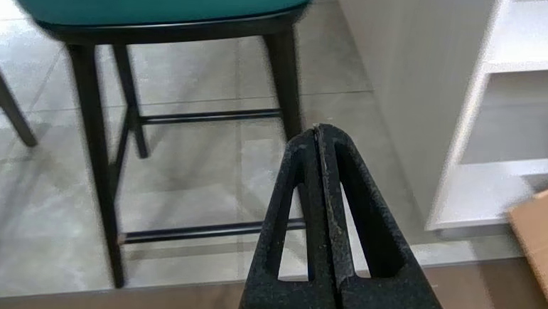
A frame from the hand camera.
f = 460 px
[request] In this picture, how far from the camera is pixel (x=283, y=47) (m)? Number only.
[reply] 0.627
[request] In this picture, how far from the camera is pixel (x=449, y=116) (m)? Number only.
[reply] 0.721
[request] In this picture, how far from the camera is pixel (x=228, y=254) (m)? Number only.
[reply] 0.955
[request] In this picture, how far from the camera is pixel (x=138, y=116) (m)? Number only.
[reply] 1.055
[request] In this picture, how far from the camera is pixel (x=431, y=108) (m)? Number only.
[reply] 0.797
